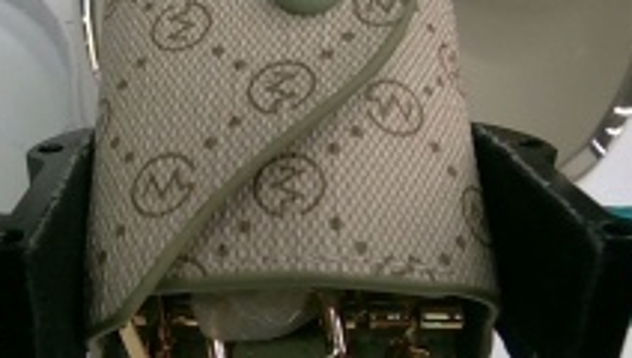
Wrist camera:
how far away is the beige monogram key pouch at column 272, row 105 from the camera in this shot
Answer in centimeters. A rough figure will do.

Around 9 cm.

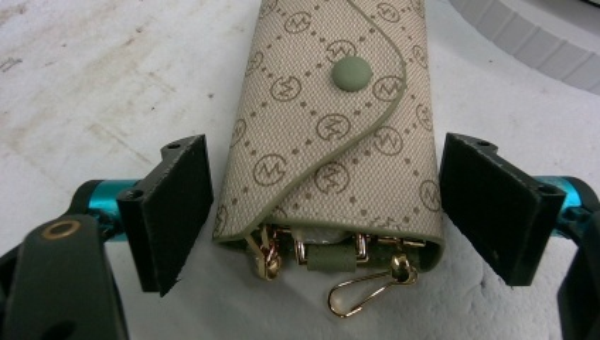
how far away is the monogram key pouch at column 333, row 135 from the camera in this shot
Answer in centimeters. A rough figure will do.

Around 7 cm.

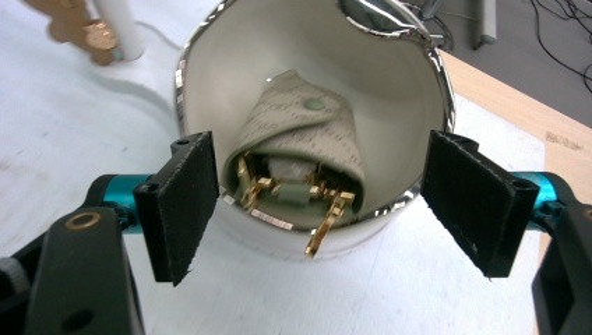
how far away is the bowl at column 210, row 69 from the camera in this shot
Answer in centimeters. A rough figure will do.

Around 15 cm.

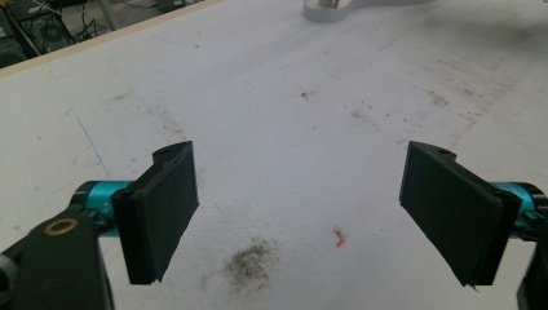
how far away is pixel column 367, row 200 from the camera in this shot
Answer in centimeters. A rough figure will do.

Around 18 cm.

